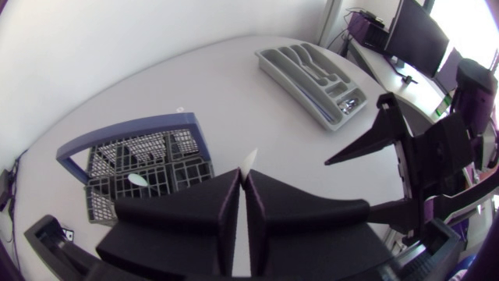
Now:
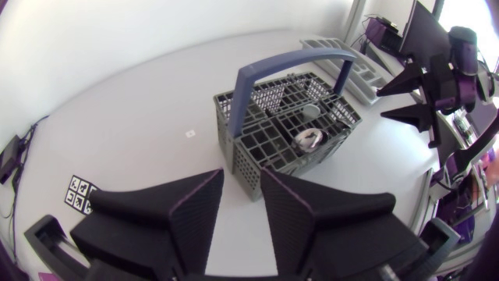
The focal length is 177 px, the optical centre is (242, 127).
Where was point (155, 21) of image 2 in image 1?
[99, 53]
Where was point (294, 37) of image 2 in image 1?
[256, 45]
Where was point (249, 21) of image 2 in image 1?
[202, 32]
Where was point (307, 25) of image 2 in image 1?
[277, 26]
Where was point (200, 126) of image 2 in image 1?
hidden
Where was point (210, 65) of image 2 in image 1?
[151, 96]
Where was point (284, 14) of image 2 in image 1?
[245, 18]
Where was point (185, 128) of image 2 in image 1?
hidden
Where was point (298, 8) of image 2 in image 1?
[263, 8]
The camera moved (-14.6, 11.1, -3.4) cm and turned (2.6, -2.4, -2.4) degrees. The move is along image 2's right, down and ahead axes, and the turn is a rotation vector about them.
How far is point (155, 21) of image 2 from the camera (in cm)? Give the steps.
Match in image 1: (99, 53)
Lens distortion: too large to triangulate
Depth ≈ 45.9 cm
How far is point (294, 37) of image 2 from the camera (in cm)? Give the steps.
Match in image 1: (256, 45)
Lens distortion: too large to triangulate
Depth ≈ 75.2 cm
